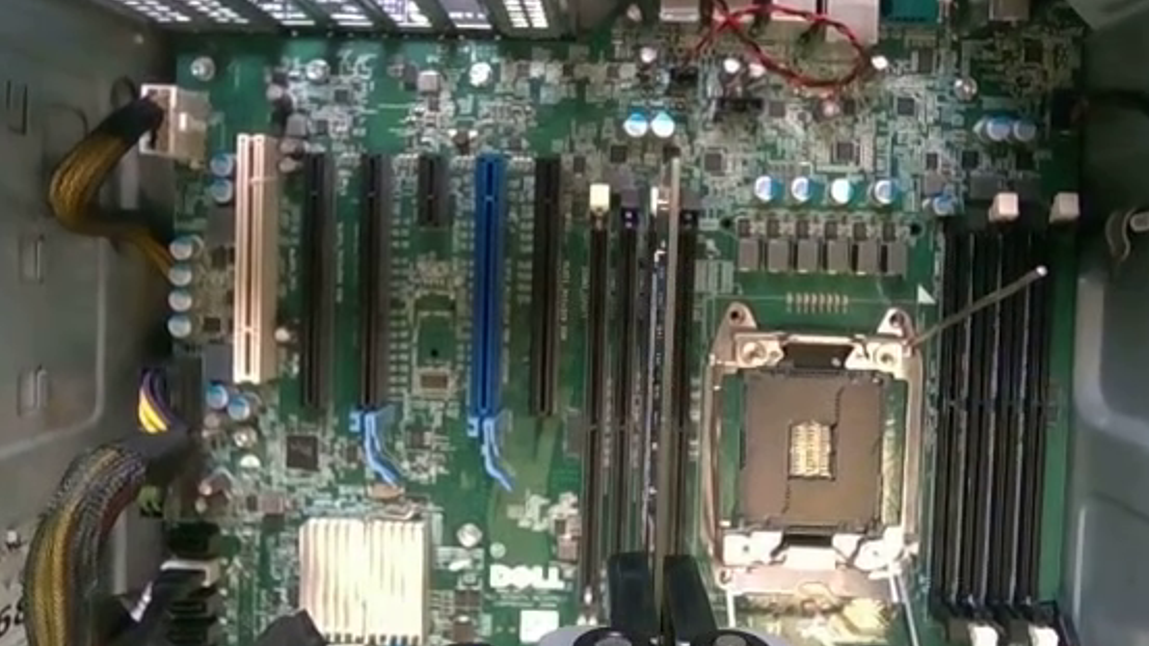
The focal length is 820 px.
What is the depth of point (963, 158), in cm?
28.8
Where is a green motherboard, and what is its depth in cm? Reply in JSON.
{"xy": [420, 526], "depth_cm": 28.7}
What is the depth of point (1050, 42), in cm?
28.6
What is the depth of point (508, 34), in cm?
28.7
